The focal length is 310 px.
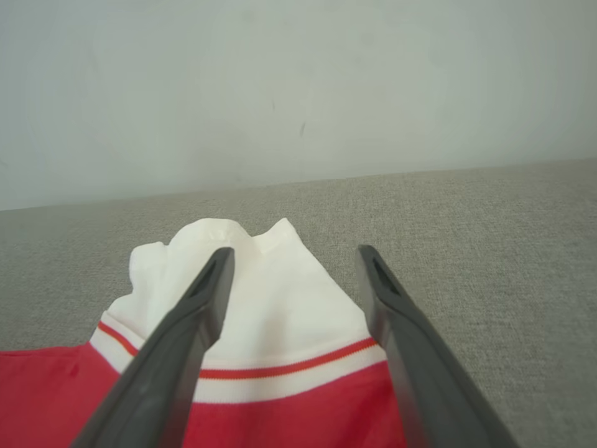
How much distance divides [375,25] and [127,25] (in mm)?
292

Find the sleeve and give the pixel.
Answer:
[281, 299]

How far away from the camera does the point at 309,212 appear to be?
0.24 meters

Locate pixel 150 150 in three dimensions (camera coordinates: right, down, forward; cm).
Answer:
(-22.7, -11.3, 47.2)

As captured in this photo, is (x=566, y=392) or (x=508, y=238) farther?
(x=508, y=238)

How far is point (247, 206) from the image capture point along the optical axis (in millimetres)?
248

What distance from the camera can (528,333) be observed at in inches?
5.49

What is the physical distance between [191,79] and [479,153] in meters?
0.39

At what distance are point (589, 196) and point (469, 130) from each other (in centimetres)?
18.6

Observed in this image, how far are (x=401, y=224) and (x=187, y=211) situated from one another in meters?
0.17

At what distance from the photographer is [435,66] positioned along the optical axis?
1.108 ft

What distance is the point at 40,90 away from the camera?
1.426 feet

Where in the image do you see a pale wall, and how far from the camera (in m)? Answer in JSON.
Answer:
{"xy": [306, 93], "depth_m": 0.382}

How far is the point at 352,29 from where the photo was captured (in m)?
0.33

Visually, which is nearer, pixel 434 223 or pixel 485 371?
pixel 485 371

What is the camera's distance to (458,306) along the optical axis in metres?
0.16

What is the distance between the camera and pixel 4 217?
1.002 feet

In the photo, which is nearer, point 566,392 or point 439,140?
point 566,392

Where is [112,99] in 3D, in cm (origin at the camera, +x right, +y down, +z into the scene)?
(-26.0, -17.4, 42.7)
